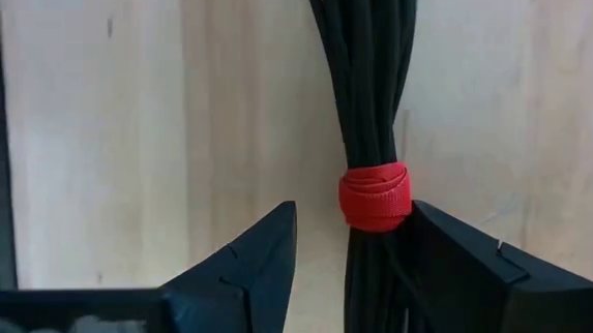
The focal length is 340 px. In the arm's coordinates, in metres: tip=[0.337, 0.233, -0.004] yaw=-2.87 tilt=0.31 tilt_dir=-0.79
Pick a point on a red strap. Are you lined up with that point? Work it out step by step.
Red strap: at (375, 195)
Where the gripper would land: (361, 219)
Gap right in the image ≈ 0.004 m
Gap up in the image ≈ 0.009 m
Image right, in the arm's axes = (cos(yaw), sin(yaw)) = (cos(-2.87), sin(-2.87)) = (-0.963, -0.268)
Image up, in the arm's axes = (-sin(yaw), cos(yaw)) = (0.268, -0.963)
Move = gap right · image right + gap up · image up = 0.004 · (-0.963, -0.268) + 0.009 · (0.268, -0.963) = (-0.001, -0.010) m
Target = tip + move = (0.337, 0.233) + (-0.001, -0.010) = (0.336, 0.223) m
Distance to move = √((-0.001)² + (-0.010)²) = 0.010 m
Lined up (within 0.02 m)? 0.010 < 0.02, so yes
